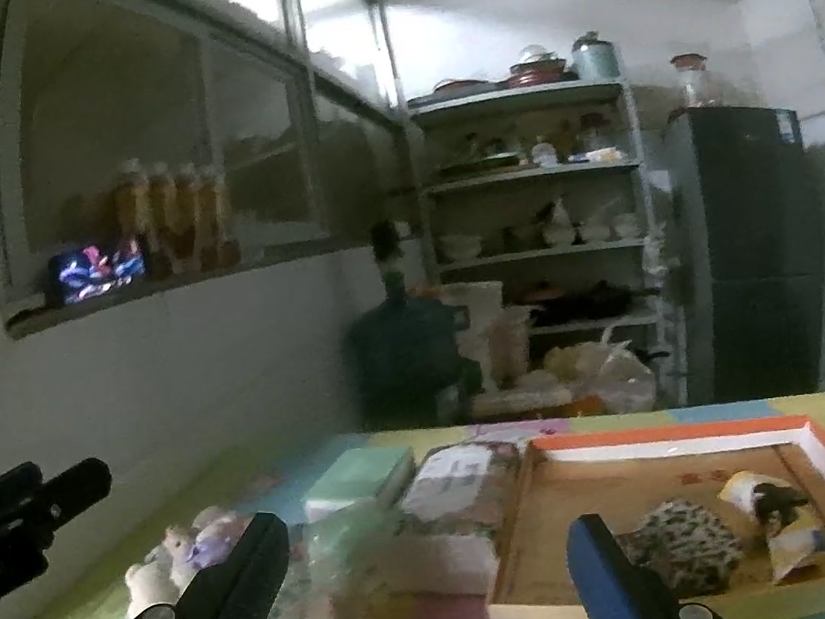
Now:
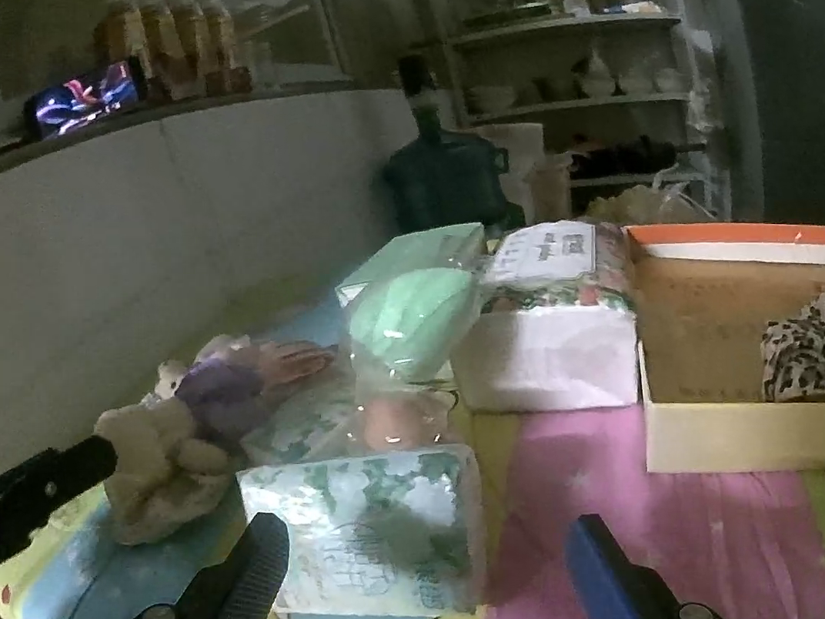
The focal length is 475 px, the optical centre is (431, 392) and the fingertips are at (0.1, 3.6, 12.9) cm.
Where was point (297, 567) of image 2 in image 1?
out of view
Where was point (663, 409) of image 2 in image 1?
[499, 608]
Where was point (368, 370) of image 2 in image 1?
[317, 574]
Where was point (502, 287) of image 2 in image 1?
[411, 515]
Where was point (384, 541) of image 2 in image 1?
out of view
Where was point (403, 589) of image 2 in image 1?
out of view
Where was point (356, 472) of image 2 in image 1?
out of view
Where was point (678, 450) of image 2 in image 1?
out of view
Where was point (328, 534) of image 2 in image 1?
out of view
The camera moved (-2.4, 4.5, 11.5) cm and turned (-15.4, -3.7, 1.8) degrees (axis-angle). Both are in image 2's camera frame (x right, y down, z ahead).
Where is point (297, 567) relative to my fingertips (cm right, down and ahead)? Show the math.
Match in image 1: out of view, so can't triangulate
Depth by eye: about 14.1 cm
Right of the camera: about -4.3 cm
Down from the camera: about 5.6 cm
Offset = (right, down, depth) - fingertips = (-4.3, 5.6, 14.1) - (0.1, 3.6, 12.9) = (-4.4, 2.0, 1.2) cm
Would closing now pinch that exact spot? no
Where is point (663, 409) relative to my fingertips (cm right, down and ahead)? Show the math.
Match in image 1: (499, 608)
Lens distortion: too large to triangulate
Depth by eye: about 15.1 cm
Right of the camera: about 8.0 cm
Down from the camera: about 0.6 cm
Offset = (right, down, depth) - fingertips = (8.0, 0.6, 15.1) - (0.1, 3.6, 12.9) = (7.9, -3.0, 2.2) cm
Would closing now pinch that exact spot? no
